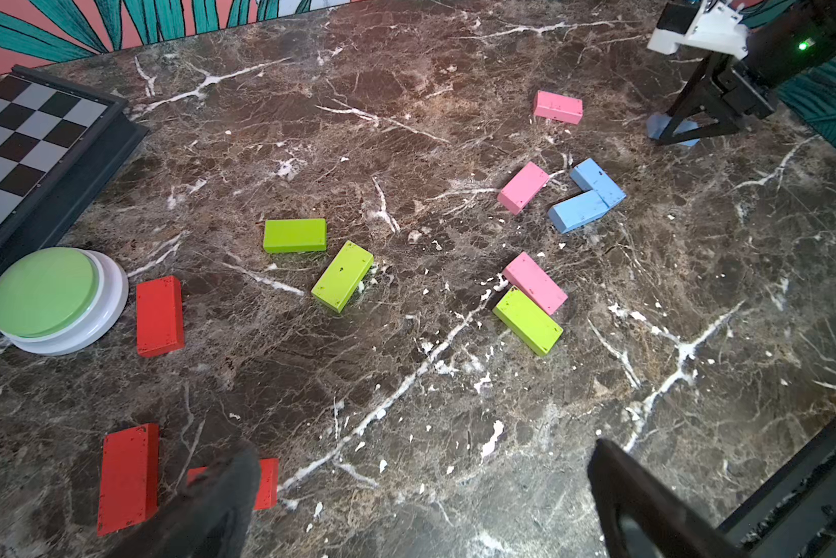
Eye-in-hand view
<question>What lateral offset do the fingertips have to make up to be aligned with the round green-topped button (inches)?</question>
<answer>It's 11.9 inches to the left.</answer>
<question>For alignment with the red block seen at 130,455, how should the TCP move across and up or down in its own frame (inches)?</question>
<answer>Move 8.4 inches to the left and 5.6 inches down.</answer>
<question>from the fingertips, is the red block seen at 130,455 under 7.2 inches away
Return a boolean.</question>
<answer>False</answer>
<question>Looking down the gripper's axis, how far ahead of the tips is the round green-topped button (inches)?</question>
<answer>6.7 inches ahead.</answer>
